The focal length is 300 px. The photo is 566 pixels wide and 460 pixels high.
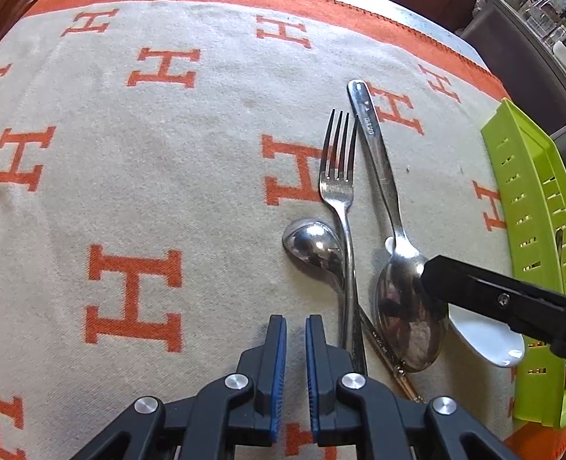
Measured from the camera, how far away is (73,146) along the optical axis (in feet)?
0.43

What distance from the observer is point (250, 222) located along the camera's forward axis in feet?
0.47

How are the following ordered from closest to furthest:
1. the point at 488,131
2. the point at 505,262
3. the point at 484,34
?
the point at 505,262
the point at 488,131
the point at 484,34

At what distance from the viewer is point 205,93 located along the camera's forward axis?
0.17 meters

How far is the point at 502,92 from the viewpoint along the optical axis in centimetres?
33.2

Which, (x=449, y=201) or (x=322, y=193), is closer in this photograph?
(x=322, y=193)

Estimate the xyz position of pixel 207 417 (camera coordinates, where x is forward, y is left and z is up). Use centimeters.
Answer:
(6.2, 2.0, -4.7)

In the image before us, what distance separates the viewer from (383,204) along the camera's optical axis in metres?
0.17

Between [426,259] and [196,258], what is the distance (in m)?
0.12

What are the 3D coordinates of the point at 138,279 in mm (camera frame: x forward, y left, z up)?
(120, 65, -21)

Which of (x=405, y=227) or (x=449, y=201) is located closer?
(x=405, y=227)

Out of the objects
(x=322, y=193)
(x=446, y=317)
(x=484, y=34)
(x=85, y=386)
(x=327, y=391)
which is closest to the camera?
(x=327, y=391)

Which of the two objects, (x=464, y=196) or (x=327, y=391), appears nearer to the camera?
(x=327, y=391)

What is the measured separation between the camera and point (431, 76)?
260mm

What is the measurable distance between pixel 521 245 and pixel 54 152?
335 millimetres

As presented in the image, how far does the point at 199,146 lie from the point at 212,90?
0.05 m

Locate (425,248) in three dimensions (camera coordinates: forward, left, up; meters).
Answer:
(0.169, -0.088, -0.011)

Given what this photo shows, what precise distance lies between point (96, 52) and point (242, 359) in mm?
227

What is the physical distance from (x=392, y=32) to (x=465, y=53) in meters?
0.20

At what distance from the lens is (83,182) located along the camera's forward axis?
128 mm

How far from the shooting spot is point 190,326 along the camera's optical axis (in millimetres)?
120

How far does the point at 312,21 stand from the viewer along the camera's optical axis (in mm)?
236

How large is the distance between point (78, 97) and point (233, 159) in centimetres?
11.7
